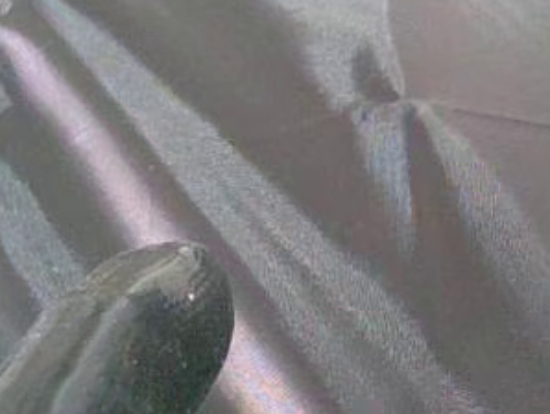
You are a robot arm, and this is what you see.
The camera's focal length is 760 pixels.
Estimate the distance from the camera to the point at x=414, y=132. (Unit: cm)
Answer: Approximately 17.9 centimeters
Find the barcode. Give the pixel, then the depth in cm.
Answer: I can't answer that: there isn't a barcode in the photo.
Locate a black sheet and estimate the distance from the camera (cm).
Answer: x=401, y=119, 18.3 centimeters
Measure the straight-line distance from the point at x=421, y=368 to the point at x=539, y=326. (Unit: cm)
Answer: Approximately 2.4 centimeters
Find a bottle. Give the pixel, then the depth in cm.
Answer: I can't spot any bottle.
